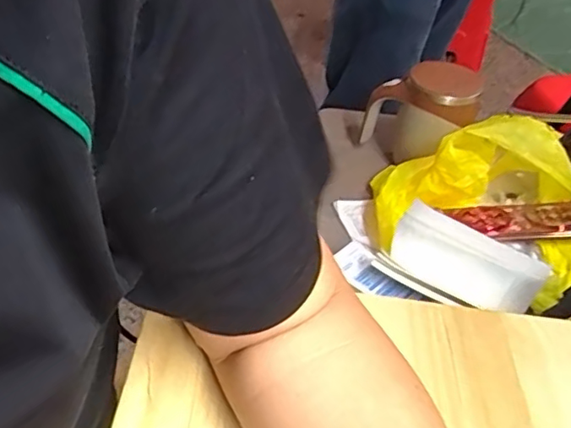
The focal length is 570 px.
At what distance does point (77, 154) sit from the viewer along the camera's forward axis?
160mm

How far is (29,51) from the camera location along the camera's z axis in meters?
0.143

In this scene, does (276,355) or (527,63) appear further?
(527,63)

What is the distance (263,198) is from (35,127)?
97 millimetres

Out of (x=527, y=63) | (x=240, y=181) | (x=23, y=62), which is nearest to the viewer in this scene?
(x=23, y=62)

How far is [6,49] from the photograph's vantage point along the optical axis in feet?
0.458

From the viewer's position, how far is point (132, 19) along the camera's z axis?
0.155 m

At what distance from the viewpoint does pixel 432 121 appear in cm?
69.8

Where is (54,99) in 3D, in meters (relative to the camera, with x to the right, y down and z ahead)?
(-0.062, -0.031, 0.148)

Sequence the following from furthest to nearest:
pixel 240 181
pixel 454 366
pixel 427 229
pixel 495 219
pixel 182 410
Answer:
1. pixel 495 219
2. pixel 427 229
3. pixel 454 366
4. pixel 182 410
5. pixel 240 181

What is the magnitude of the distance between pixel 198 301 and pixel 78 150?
11.2 cm

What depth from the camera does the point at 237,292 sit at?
9.38 inches

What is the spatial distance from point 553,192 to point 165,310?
54.1cm

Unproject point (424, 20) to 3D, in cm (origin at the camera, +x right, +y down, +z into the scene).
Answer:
(21.9, -30.8, 93.4)

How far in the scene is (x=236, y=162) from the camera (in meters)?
0.207

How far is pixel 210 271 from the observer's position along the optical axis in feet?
0.757

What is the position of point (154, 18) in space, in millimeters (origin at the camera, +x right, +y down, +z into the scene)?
(-38, -57, 163)

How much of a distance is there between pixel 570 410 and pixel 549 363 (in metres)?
0.030

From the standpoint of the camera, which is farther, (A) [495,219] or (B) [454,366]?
(A) [495,219]

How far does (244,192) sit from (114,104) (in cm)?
6.7

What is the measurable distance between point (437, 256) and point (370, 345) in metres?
0.309

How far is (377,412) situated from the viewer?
23.8 centimetres

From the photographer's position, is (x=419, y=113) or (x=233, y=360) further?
(x=419, y=113)
